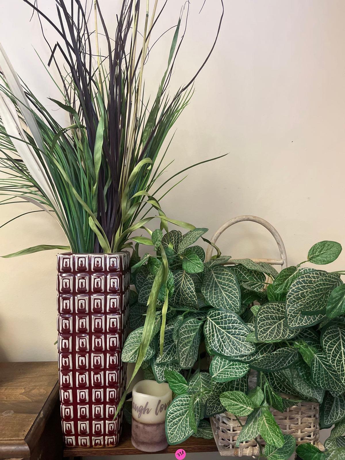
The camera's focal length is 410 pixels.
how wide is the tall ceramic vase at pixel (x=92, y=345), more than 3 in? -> Yes
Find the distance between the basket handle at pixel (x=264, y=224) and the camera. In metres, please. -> 0.867 m
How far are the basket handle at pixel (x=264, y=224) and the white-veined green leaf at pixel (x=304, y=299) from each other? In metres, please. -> 0.308 m
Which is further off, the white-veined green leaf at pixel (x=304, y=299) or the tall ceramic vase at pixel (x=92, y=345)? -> The tall ceramic vase
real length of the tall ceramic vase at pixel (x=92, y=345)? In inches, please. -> 12.7 in
